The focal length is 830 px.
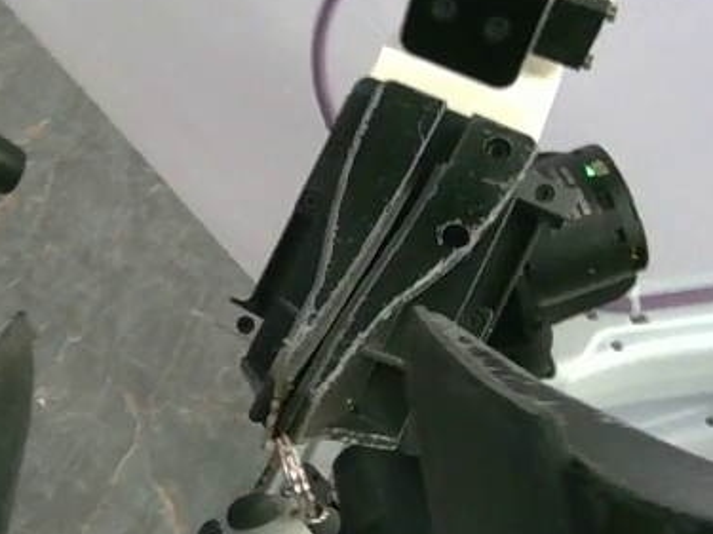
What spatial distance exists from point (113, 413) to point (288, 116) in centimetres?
34.9

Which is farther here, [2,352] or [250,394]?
[250,394]

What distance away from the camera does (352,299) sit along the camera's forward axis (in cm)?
20.8

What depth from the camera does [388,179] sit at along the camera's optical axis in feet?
0.793

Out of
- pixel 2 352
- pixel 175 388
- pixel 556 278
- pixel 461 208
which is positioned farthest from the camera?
pixel 175 388

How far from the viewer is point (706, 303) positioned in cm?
42.8

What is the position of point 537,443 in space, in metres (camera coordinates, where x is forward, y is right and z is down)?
(0.094, 0.019, 0.019)

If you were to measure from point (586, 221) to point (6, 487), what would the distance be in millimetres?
254

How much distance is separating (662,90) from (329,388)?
605 mm

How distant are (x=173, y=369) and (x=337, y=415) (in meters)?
0.435

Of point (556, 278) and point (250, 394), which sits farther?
point (250, 394)

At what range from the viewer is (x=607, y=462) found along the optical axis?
87 mm

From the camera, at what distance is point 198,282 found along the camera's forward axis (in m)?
0.715

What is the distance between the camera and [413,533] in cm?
49.3

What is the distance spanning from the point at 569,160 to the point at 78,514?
0.343m

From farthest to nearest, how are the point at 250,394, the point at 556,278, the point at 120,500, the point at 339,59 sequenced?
the point at 339,59 > the point at 250,394 > the point at 120,500 > the point at 556,278

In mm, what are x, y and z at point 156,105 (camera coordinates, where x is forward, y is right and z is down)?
(798, -200, -161)

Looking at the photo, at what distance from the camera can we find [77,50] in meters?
0.786

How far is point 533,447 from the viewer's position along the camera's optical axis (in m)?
0.095

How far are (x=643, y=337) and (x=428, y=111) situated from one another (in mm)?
208

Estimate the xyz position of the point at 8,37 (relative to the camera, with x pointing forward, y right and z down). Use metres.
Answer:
(0.710, -0.318, -0.211)

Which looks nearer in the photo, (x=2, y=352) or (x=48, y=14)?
(x=2, y=352)

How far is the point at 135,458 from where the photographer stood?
540 mm
